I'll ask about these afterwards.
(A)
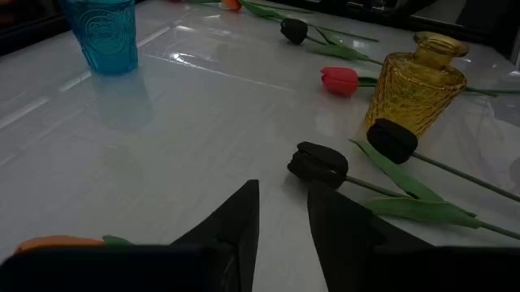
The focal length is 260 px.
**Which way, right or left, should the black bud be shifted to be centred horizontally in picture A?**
Left

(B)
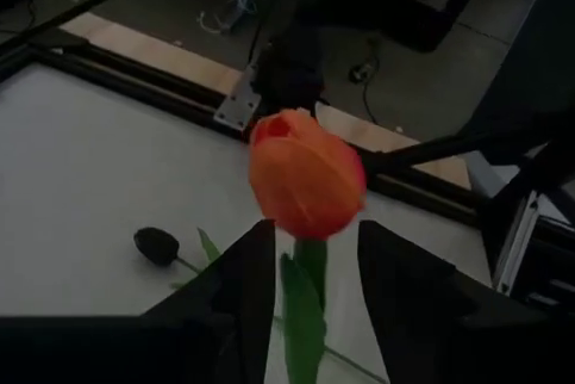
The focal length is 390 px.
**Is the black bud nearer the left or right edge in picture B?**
Left

